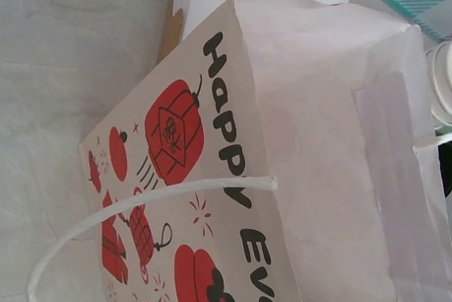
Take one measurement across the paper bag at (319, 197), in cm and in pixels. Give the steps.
True size: about 25.0 cm
Opposite edges: (102, 236), (438, 176)
Apparent size = sqrt((438 - 102)^2 + (236 - 176)^2) = 341 px
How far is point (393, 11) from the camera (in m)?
0.671
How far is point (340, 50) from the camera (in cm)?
20.8
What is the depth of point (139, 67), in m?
0.397
